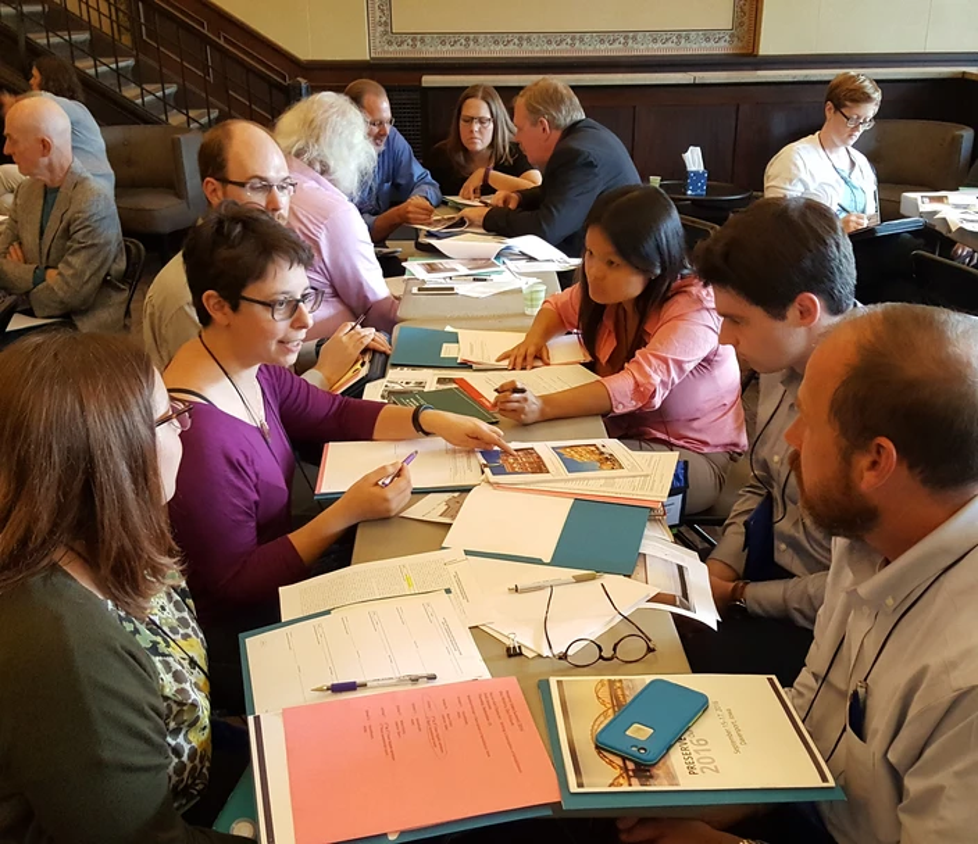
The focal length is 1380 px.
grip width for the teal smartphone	0.2 feet
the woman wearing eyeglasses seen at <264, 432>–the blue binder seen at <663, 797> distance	2.9 feet
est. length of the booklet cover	0.9 feet
